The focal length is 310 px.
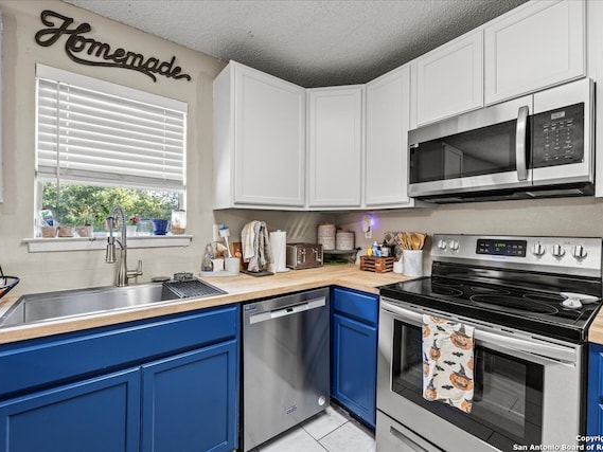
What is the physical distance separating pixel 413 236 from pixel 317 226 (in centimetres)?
95

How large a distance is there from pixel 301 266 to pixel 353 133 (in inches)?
43.2

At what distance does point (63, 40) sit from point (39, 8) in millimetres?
161

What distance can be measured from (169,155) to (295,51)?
1.15 metres

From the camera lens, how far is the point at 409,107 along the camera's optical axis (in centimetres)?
203

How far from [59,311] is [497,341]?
207 cm

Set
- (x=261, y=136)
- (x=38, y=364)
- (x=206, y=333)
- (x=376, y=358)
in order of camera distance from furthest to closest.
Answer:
(x=261, y=136)
(x=376, y=358)
(x=206, y=333)
(x=38, y=364)

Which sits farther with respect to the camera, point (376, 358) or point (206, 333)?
point (376, 358)

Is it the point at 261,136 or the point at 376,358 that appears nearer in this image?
the point at 376,358

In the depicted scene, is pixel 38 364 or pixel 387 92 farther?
pixel 387 92

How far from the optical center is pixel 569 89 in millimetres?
1368

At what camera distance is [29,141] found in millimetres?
1585

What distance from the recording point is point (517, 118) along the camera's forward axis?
149 centimetres

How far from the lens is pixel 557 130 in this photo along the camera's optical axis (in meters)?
1.39

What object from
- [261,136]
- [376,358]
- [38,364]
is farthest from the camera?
[261,136]

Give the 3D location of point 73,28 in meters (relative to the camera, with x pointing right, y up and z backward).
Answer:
(-1.28, 1.12, -1.70)

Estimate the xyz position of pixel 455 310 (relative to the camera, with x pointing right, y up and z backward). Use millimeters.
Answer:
(690, -381, -1386)

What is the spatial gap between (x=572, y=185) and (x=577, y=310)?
558mm

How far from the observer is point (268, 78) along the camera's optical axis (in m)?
2.15

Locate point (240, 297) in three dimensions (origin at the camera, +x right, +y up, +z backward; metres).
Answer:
(-0.32, -0.37, -1.58)

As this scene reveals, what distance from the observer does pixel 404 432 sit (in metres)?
1.58

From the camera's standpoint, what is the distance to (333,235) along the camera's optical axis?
276cm

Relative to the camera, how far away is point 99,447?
1.23 m
